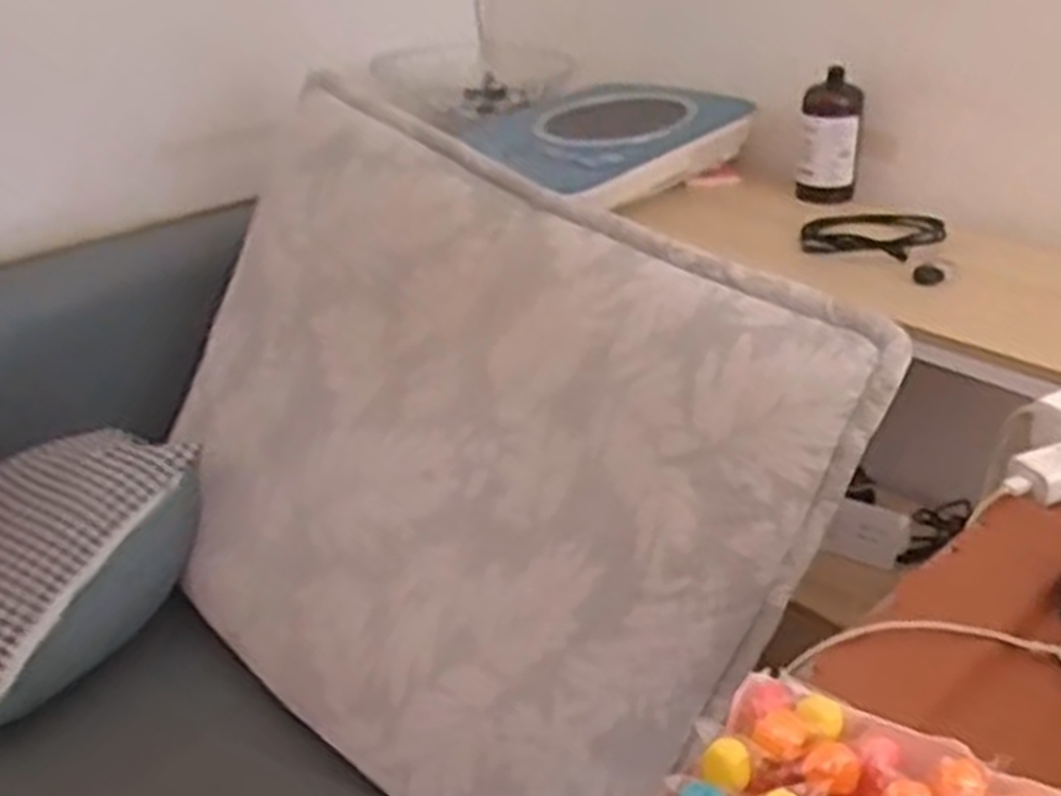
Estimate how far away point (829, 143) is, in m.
1.371
